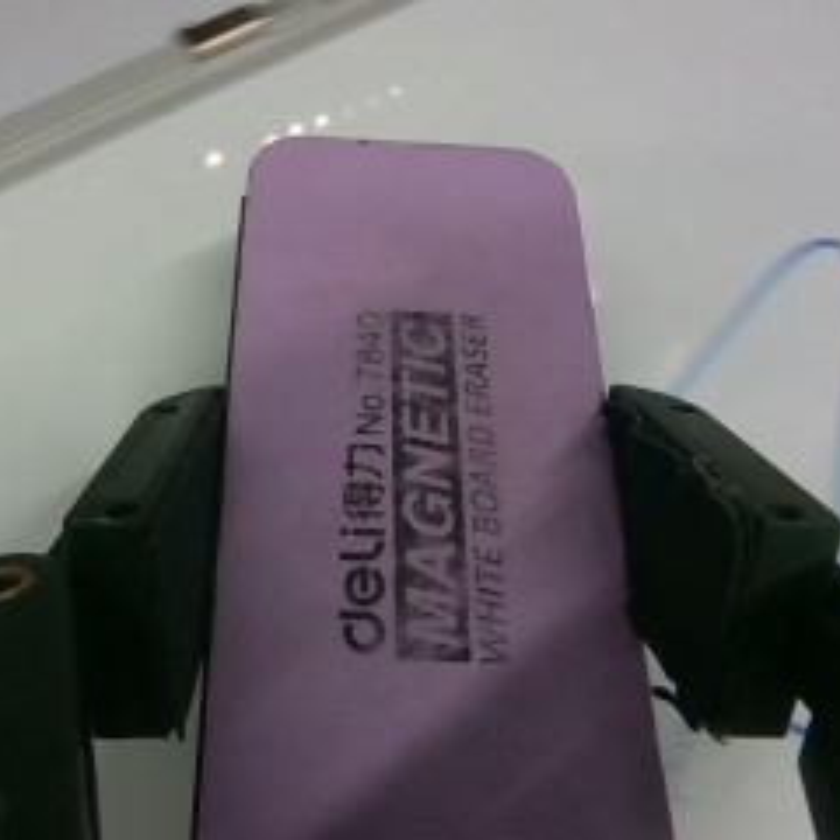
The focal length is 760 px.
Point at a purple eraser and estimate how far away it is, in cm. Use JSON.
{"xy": [428, 708], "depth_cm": 7.6}
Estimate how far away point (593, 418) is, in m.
0.091
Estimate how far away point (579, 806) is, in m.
0.073
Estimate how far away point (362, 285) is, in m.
0.096
